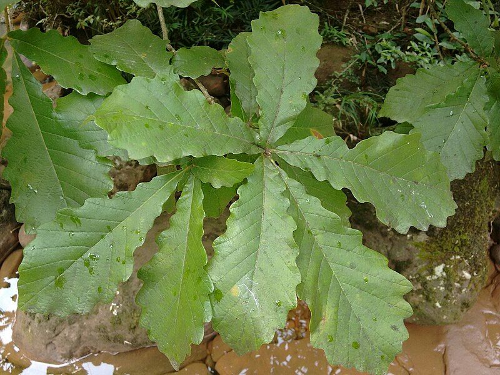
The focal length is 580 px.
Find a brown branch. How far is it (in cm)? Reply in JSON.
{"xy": [174, 51], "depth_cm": 71.3}
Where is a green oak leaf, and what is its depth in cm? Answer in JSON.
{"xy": [255, 263], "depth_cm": 60.1}
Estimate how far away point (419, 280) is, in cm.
94.2
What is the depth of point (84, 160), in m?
0.665
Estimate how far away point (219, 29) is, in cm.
100.4
